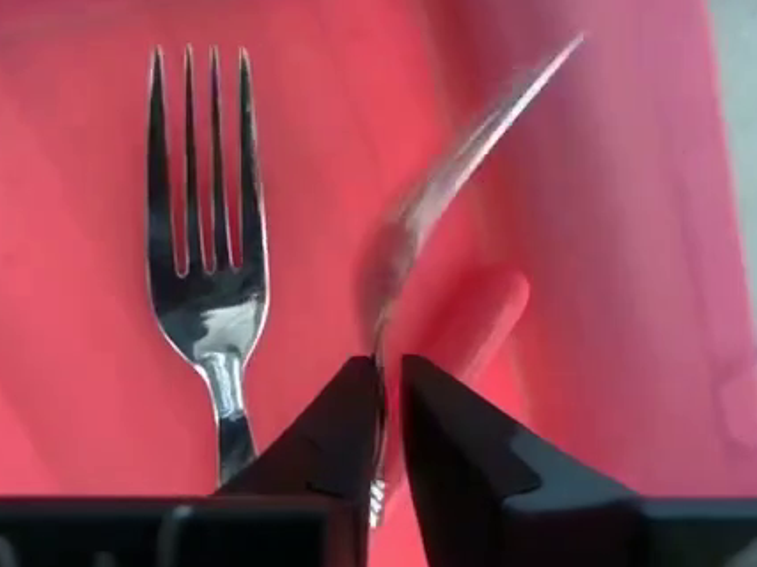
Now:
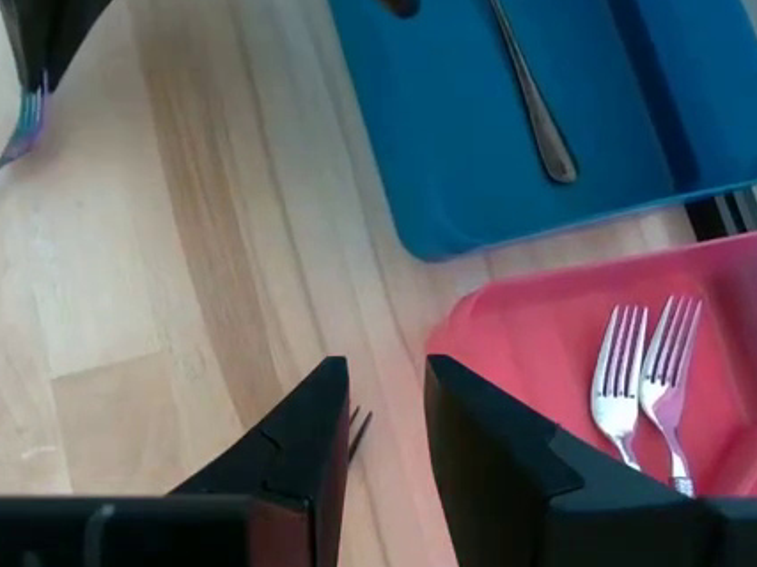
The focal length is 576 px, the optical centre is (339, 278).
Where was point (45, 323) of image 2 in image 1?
out of view
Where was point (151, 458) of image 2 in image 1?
out of view
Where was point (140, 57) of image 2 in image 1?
out of view
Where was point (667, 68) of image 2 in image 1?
out of view
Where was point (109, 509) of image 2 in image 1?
on the gripper
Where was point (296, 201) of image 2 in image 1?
out of view
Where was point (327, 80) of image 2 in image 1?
out of view
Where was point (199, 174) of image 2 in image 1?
out of view
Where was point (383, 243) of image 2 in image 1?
out of view
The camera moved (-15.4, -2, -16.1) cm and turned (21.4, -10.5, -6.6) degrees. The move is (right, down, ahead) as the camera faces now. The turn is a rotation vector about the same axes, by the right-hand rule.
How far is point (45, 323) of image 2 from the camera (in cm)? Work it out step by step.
Match in image 1: out of view, so can't triangulate
Depth by eye ≈ 24.3 cm
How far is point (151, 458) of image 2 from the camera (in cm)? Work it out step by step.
Match in image 1: out of view, so can't triangulate
Depth by eye ≈ 24.0 cm
